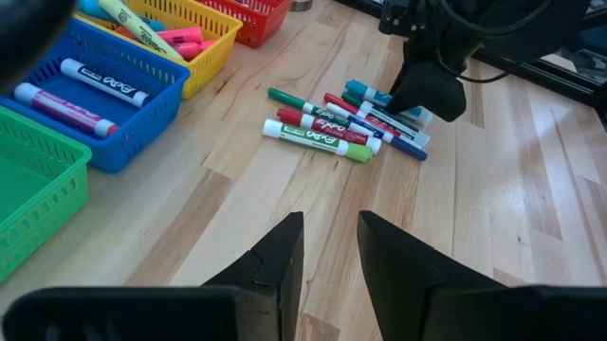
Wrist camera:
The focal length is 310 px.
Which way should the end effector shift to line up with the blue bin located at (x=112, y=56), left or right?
left
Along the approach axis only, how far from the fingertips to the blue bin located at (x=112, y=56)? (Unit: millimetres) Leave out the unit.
225
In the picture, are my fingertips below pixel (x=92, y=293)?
no
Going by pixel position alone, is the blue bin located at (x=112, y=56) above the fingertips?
yes
